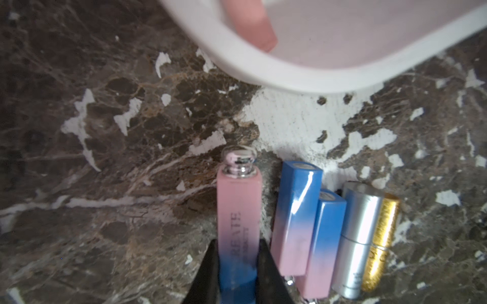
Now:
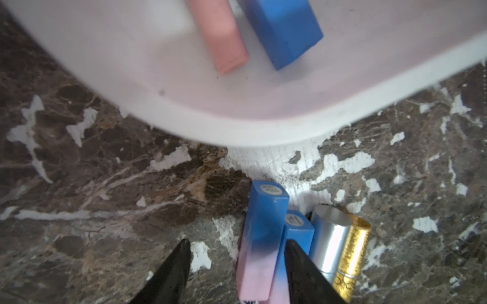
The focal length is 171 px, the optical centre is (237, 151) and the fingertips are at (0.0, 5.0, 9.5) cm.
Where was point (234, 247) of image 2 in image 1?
[267, 227]
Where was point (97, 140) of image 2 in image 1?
[141, 129]
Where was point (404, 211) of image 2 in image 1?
[426, 185]
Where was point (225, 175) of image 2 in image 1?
[258, 157]
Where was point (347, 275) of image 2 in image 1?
[380, 247]
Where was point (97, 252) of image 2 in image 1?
[140, 237]
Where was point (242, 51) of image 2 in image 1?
[271, 35]
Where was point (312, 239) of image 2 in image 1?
[345, 213]
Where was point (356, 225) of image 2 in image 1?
[386, 197]
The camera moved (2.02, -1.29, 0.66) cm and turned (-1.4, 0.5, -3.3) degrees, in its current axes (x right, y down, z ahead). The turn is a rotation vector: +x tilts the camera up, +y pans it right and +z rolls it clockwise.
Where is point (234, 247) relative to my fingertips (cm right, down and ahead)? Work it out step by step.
Same point in image 1: (267, 227)
Lens distortion: small
Without the rotation = (267, 227) rotated by (1.4, -0.5, 3.3) degrees = (261, 223)
Shift in x = 261 - 234 = 27 px
Pixels from centre = 261 - 237 = 24 px
Depth = (focal length * move right - pixels from centre * move ahead) / shift = (171 * 2.02 - 24 * 0.66) / 27 = (345.42 - 15.84) / 27 = 329.58 / 27 = 12.2 cm
Right of the camera: about -0.2 cm
Down from the camera: about 6.4 cm
Offset = (right, down, depth) - fingertips = (-0.2, 6.4, 12.2) - (0.0, 5.0, 9.5) = (-0.2, 1.4, 2.7) cm
Would the fingertips close on that exact spot? no
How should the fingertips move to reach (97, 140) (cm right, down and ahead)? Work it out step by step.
Same point in image 1: (141, 129)
Lens distortion: small
Without the rotation = (141, 129) rotated by (1.4, -0.5, 3.3) degrees = (140, 119)
Shift in x = 140 - 97 = 43 px
Pixels from centre = 140 - 237 = -97 px
Depth = (focal length * move right - pixels from centre * move ahead) / shift = (171 * 2.02 - (-97) * 0.66) / 43 = (345.42 - (-64.02)) / 43 = 409.44 / 43 = 9.5 cm
Right of the camera = (x - centre x) * depth / focal length = (97 - 237) * 9.5 / 171 = -7.8 cm
Down from the camera = (y - centre y) * depth / focal length = (140 - 151) * 9.5 / 171 = -0.6 cm
Offset = (right, down, depth) - fingertips = (-7.8, -0.6, 9.5) - (0.0, 5.0, 9.5) = (-7.8, -5.6, 0.0) cm
Would the fingertips close on that exact spot? no
